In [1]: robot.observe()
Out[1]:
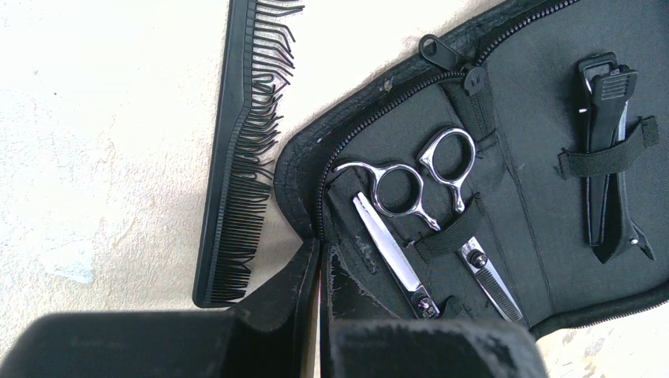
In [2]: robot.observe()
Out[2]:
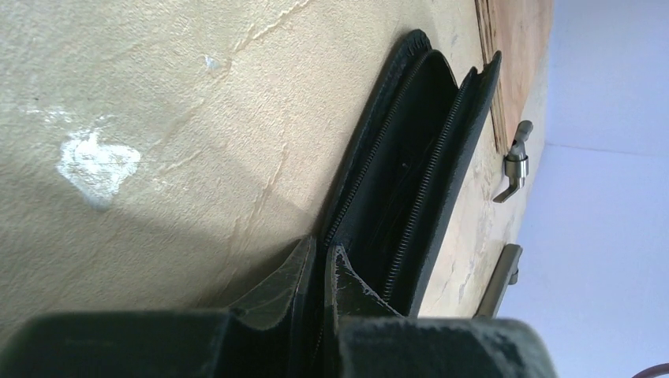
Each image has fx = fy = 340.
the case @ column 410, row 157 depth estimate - 18.7 cm
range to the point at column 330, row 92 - 14.3 cm
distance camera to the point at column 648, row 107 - 62.9 cm
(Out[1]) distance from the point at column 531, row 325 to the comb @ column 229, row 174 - 21.7 cm
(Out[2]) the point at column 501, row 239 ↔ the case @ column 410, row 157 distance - 46.9 cm
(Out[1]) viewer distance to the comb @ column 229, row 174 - 13.0 cm
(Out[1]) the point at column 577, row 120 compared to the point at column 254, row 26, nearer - the point at column 254, row 26
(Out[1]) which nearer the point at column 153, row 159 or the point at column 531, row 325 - the point at column 153, row 159
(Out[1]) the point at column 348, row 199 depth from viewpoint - 14.7 cm
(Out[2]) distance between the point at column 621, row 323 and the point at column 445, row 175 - 71.7 cm
